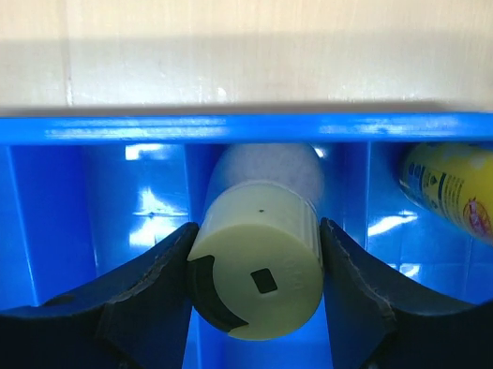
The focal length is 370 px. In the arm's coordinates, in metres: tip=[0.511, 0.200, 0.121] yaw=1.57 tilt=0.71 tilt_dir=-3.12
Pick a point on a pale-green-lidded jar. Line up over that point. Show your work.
Pale-green-lidded jar: pixel (257, 268)
Going straight down, the gripper lands at: (259, 229)
Gap right in the picture ≈ 0.002 m
Gap up in the picture ≈ -0.001 m
Picture right, in the arm's axes = (cos(yaw), sin(yaw)) = (cos(1.57), sin(1.57)) = (0.001, 1.000)
Picture up, in the arm's axes = (-sin(yaw), cos(yaw)) = (-1.000, 0.001)
Move = gap right · picture right + gap up · picture up = 0.002 · (0.001, 1.000) + (-0.001) · (-1.000, 0.001) = (0.001, 0.002) m
Target = tip + move = (0.511, 0.200) + (0.001, 0.002) = (0.512, 0.202) m
Length of the move = √(0.001² + 0.002²) = 0.002 m
Lined up before moving (within 0.02 m)? 0.002 < 0.02, so yes
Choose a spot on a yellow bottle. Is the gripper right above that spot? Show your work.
Yellow bottle: pixel (477, 199)
Going straight down, the gripper lands at: (259, 229)
Gap right in the picture ≈ 0.081 m
Gap up in the picture ≈ 0.014 m
Picture right, in the arm's axes = (cos(yaw), sin(yaw)) = (cos(1.57), sin(1.57)) = (0.001, 1.000)
Picture up, in the arm's axes = (-sin(yaw), cos(yaw)) = (-1.000, 0.001)
Move = gap right · picture right + gap up · picture up = 0.081 · (0.001, 1.000) + 0.014 · (-1.000, 0.001) = (-0.014, 0.081) m
Target = tip + move = (0.511, 0.200) + (-0.014, 0.081) = (0.497, 0.281) m
Length of the move = √((-0.014)² + 0.081²) = 0.082 m
Lined up (within 0.02 m)? 0.082 ≥ 0.02, so no
